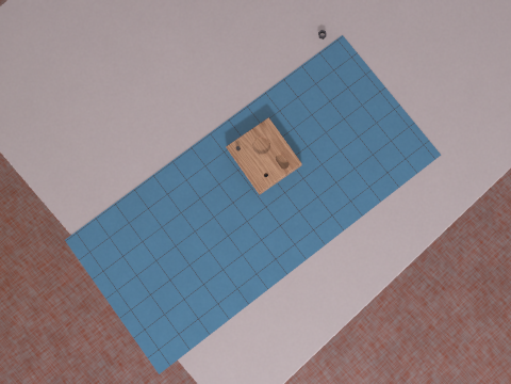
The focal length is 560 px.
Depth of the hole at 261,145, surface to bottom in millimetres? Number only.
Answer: 5
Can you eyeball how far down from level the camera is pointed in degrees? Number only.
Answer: 80
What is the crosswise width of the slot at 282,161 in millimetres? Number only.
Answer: 15
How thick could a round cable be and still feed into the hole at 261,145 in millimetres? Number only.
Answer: 29
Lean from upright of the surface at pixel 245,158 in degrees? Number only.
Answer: 90
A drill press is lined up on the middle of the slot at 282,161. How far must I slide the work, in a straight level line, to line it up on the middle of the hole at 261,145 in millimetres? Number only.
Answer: 43
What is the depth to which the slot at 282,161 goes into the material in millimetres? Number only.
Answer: 7
